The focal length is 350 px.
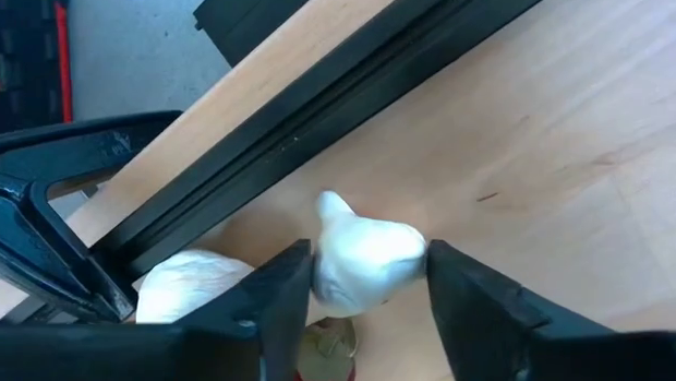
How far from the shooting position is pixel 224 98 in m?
0.119

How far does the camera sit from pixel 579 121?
0.316ft

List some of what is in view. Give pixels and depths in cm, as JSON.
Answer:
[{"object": "white garlic bulb", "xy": [364, 265], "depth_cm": 9.8}, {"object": "black rail", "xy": [315, 134], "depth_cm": 10.2}]

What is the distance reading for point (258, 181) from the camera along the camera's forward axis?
4.41 inches

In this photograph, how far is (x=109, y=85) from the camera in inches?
41.09

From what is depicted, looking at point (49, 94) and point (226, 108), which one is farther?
point (49, 94)

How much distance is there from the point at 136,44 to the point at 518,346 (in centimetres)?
118.6

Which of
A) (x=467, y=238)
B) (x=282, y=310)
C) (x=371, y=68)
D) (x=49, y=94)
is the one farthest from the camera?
(x=49, y=94)

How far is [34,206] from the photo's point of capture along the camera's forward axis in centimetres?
12.2

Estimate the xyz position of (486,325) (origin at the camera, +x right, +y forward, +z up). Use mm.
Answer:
(30, 71, -27)

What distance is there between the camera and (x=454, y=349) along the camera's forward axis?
0.086 meters

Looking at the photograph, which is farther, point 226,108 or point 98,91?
point 98,91

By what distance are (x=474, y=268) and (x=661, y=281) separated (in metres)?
0.067

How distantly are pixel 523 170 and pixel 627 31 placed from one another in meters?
0.042

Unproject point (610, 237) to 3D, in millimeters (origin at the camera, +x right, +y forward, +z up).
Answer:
(81, 103, -14)

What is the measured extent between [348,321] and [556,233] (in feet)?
0.252

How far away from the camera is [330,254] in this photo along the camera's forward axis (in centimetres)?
10.2

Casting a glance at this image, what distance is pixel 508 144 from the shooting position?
10.2 centimetres
